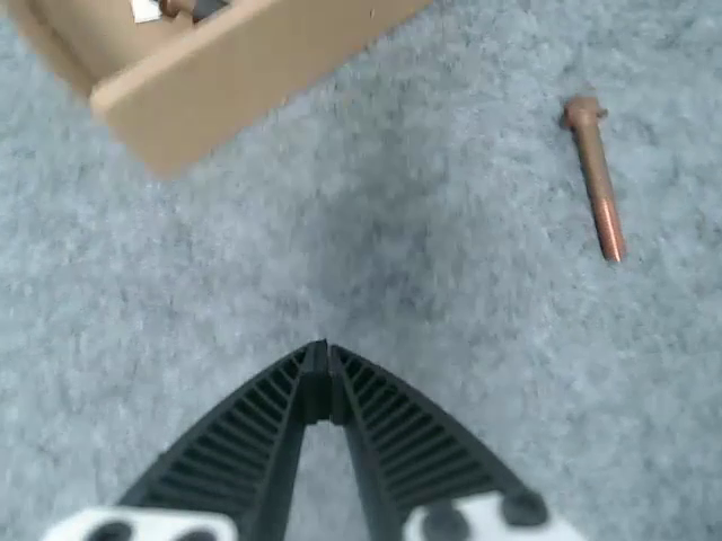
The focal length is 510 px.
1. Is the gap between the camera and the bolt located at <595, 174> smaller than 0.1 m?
no
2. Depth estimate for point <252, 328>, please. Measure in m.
0.203 m
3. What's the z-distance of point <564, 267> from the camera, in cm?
21.0 cm
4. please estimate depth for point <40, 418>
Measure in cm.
20.3 cm
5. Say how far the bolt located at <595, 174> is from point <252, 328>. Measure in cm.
15.0 cm
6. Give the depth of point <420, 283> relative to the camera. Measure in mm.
208 mm
